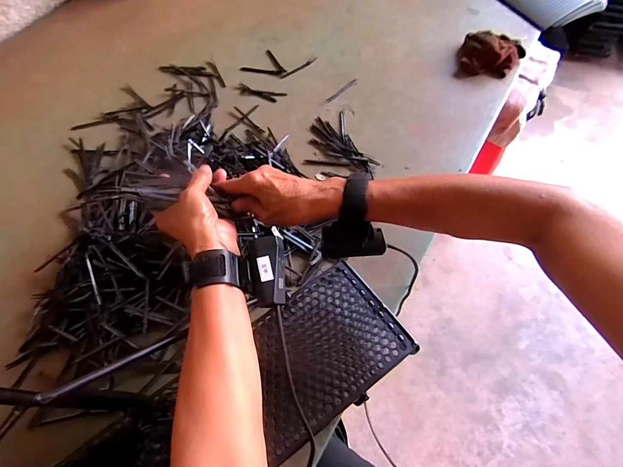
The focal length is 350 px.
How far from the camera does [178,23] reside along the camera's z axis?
2.743ft

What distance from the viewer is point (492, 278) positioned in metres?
1.08

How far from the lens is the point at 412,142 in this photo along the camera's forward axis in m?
0.65

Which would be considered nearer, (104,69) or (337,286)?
(337,286)

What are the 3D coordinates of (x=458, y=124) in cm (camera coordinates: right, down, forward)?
(27.6, -20.5, 66.1)

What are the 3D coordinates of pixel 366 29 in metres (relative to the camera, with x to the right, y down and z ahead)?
(0.127, -0.473, 0.816)

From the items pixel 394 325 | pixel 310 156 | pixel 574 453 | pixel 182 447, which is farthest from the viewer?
pixel 574 453

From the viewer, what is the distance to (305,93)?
72.5 centimetres

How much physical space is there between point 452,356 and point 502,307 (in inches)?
8.73

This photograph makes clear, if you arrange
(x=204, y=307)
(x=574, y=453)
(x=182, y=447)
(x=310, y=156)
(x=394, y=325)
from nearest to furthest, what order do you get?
(x=182, y=447) → (x=204, y=307) → (x=394, y=325) → (x=310, y=156) → (x=574, y=453)

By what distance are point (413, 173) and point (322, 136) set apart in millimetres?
184

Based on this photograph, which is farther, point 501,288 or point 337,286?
point 501,288

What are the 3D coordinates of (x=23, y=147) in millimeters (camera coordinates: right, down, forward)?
(-538, -161, 659)

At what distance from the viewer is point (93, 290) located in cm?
49.9

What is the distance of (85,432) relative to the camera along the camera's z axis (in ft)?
1.58

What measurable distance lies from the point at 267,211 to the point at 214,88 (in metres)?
0.49

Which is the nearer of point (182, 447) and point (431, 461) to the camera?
point (182, 447)

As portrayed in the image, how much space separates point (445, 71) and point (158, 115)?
0.60 metres

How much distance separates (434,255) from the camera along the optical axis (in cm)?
114.7

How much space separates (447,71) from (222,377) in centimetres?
75.1

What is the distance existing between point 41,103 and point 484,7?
99.7 cm

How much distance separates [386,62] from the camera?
30.01 inches

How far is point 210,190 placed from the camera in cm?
41.2
